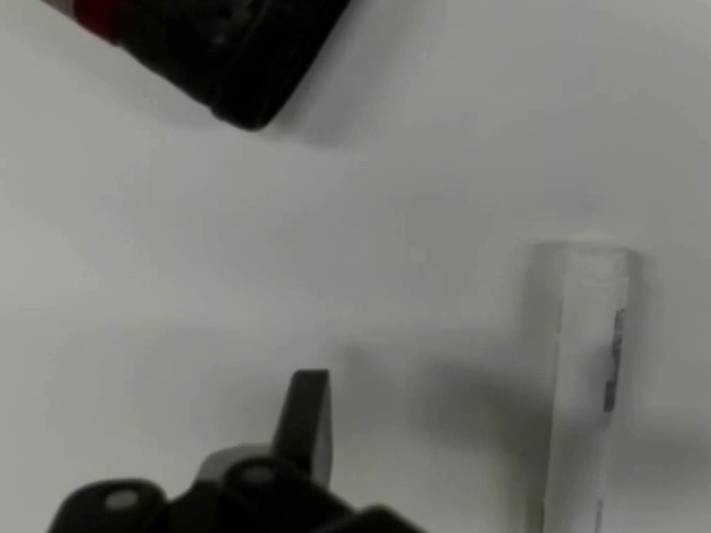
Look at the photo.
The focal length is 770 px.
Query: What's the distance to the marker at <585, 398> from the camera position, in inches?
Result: About 7.6 in.
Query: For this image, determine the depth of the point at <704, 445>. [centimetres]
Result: About 19.5 cm.
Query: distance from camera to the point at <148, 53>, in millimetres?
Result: About 160 mm.
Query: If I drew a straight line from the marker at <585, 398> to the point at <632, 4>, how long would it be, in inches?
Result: About 3.7 in.
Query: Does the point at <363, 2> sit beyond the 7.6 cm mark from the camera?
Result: Yes.
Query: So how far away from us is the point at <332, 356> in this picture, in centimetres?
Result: About 19.8 cm.
